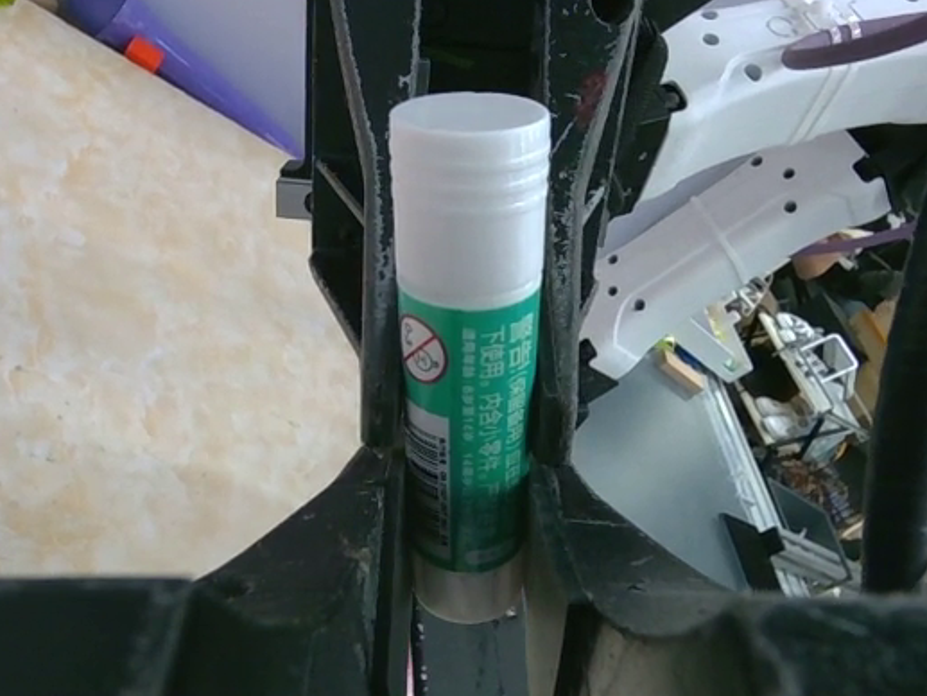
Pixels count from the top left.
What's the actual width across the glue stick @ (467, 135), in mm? 18 millimetres
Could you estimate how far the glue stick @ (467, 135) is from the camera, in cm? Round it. 9 centimetres
